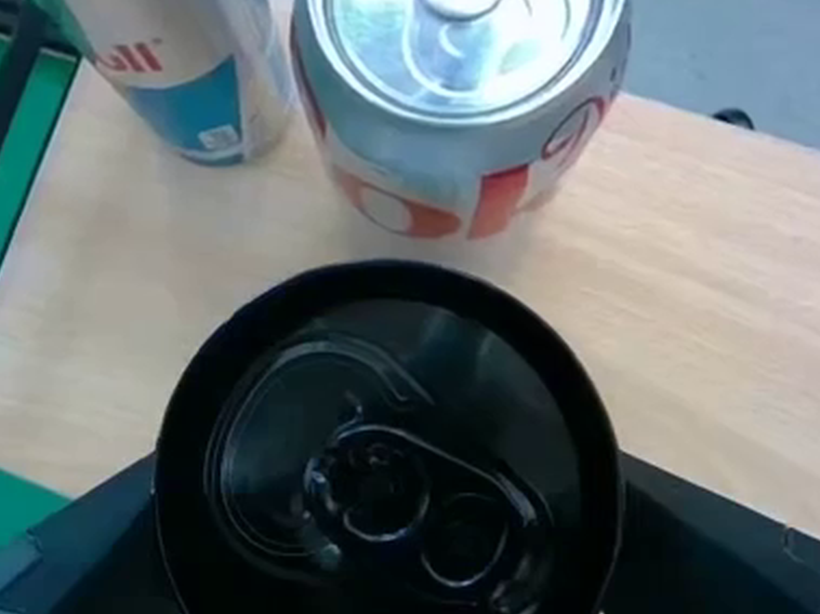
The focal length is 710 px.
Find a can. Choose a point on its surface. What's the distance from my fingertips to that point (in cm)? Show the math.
Where the fingertips would meet: pixel (402, 479), depth ~ 10.9 cm
Can: pixel (459, 68), depth ~ 11.6 cm
Ahead = object depth - fingertip depth = 11.6 - 10.9 = 0.7 cm
Right of the fingertips ~ 1.0 cm
Down from the fingertips ~ -6.7 cm
Total distance = sqrt(ahead**2 + right**2 + down**2) = sqrt(0.7**2 + 1.0**2 + (-6.7)**2) = 6.8 cm
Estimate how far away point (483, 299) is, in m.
0.089
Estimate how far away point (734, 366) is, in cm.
22.4
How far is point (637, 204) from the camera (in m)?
0.230
